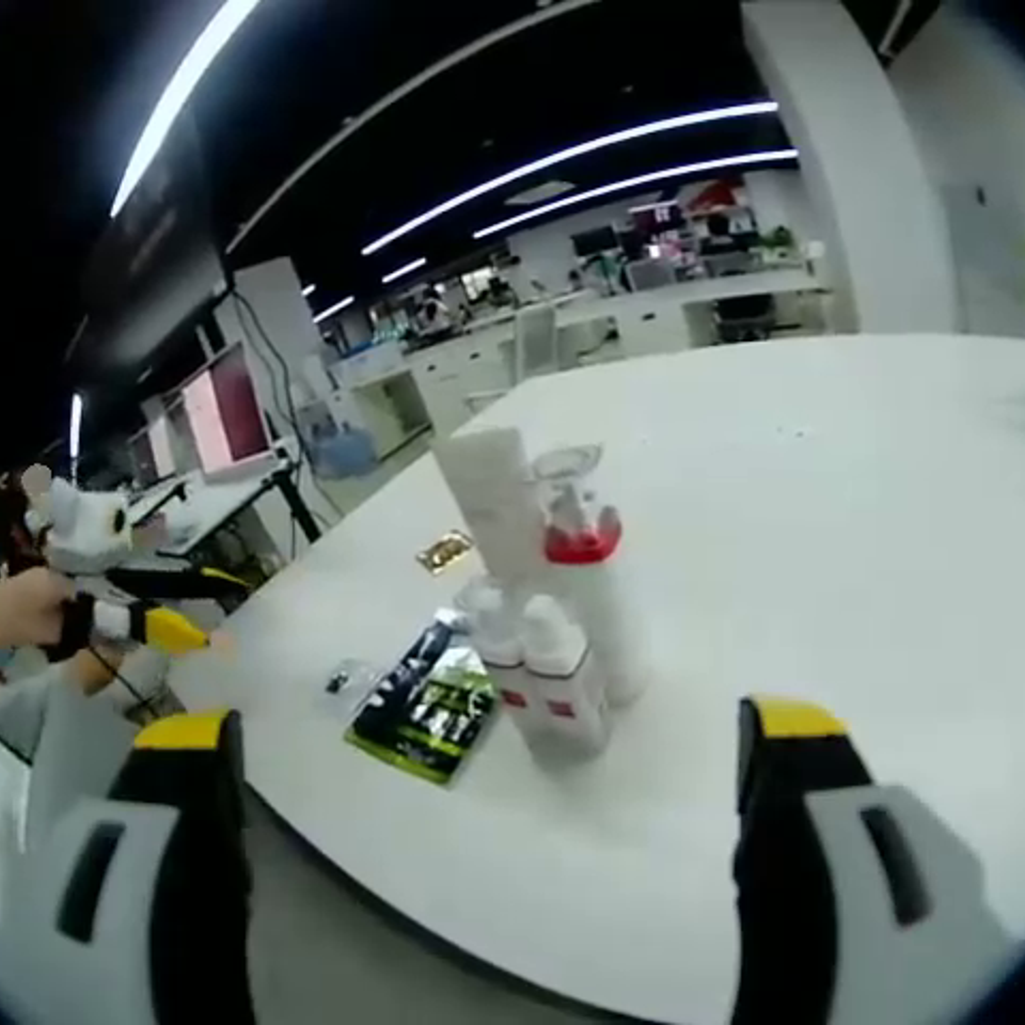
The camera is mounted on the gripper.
**Width across the shorter white bottle seen at [571, 720], please.**
34 mm

**distance from camera to the shorter white bottle seen at [571, 720]?**
223 mm

